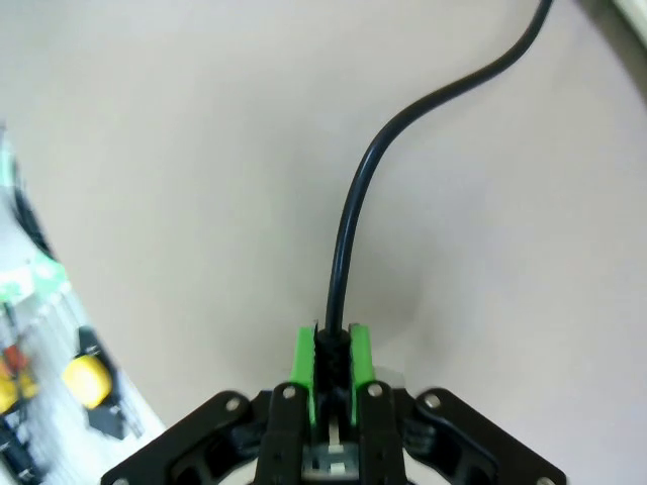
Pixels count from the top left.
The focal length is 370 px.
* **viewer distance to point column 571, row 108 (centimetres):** 17.0
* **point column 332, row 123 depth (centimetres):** 18.7
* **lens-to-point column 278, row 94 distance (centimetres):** 18.9
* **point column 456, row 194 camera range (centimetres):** 18.4
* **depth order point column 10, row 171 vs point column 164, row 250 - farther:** point column 10, row 171
